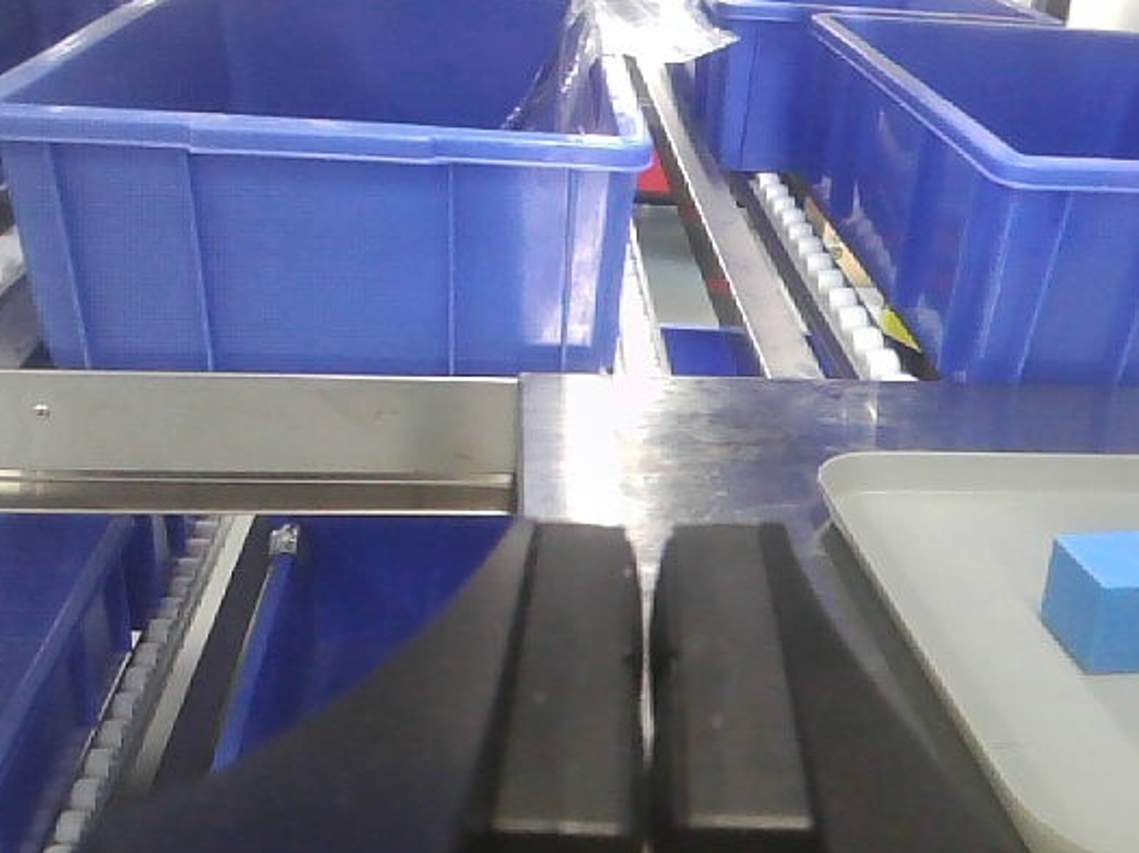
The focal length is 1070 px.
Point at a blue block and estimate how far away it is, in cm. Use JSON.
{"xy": [1116, 598], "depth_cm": 35.9}
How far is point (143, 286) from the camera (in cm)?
58.6
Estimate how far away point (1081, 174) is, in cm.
59.5
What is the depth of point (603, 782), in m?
0.077
